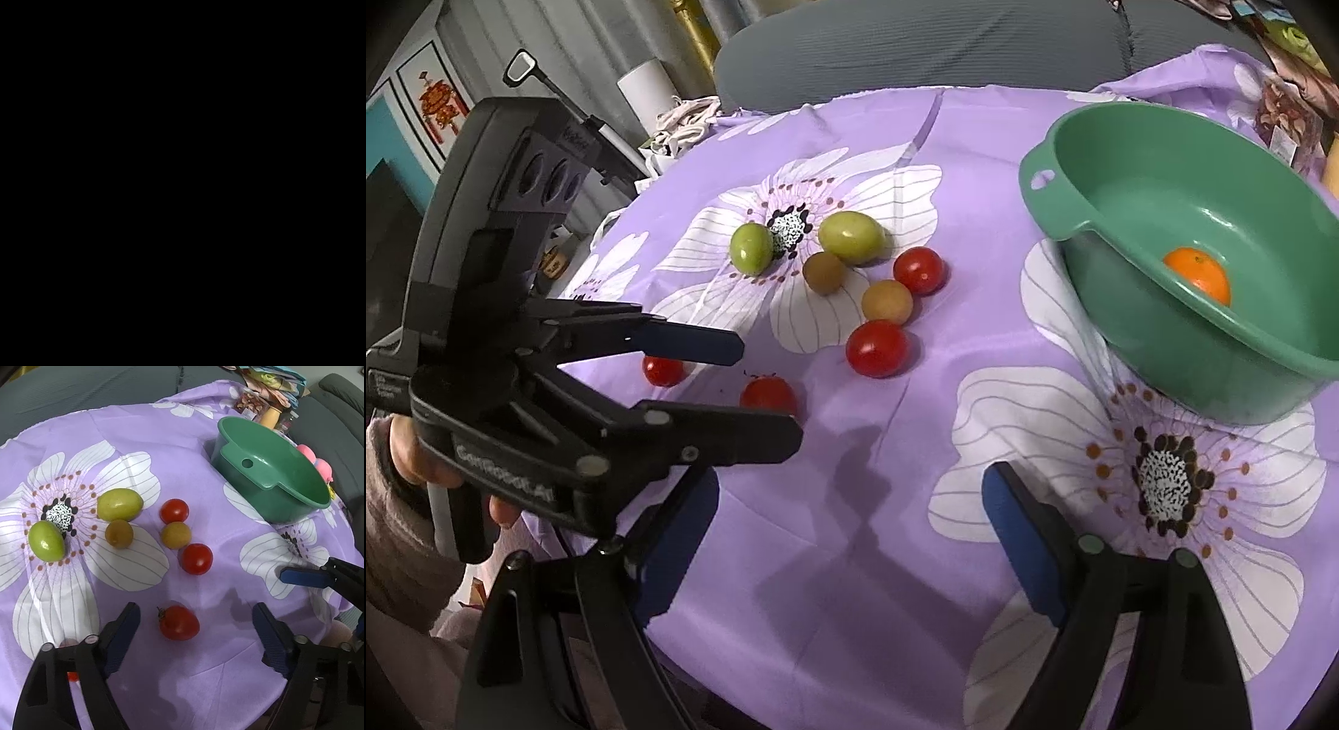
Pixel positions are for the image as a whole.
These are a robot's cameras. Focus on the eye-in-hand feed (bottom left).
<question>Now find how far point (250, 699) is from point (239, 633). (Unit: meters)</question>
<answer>0.063 meters.</answer>
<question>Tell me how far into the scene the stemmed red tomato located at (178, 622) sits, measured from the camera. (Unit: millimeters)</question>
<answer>117 millimeters.</answer>
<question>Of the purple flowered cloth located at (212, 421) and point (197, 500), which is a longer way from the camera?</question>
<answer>The purple flowered cloth located at (212, 421).</answer>
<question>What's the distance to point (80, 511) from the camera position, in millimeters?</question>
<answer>158 millimeters.</answer>
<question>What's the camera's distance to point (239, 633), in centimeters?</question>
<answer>13.2 centimeters.</answer>
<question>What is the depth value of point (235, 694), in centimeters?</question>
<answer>9.7 centimeters.</answer>
